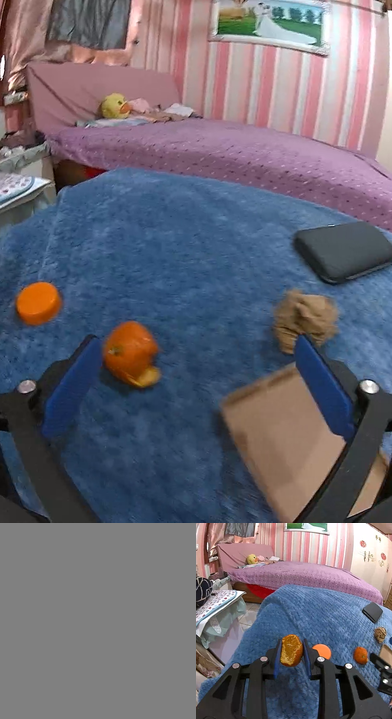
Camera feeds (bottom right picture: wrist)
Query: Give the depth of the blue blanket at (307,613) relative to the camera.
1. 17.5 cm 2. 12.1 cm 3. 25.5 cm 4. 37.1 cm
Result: 3.
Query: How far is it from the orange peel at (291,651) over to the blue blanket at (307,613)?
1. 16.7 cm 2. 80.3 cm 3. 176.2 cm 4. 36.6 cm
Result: 1.
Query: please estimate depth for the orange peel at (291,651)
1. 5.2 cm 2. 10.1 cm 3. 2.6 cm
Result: 2.
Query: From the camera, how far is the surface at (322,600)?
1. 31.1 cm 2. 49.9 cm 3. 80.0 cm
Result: 1.
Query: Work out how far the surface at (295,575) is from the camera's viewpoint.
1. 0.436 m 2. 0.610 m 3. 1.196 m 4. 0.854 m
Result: 4.
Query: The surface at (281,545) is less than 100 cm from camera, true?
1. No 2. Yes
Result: 1.
